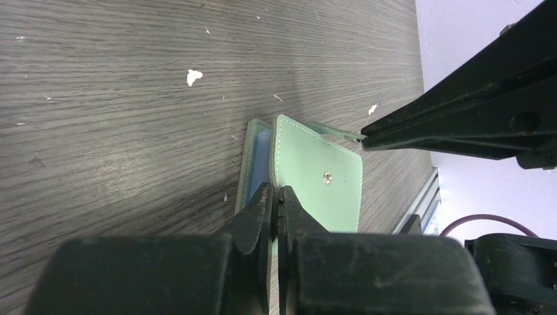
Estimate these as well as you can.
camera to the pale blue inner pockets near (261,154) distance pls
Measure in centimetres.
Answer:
16.4
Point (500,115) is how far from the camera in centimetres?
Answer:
11.1
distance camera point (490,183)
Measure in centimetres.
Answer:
54.3
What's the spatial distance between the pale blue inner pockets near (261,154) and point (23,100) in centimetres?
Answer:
10.5
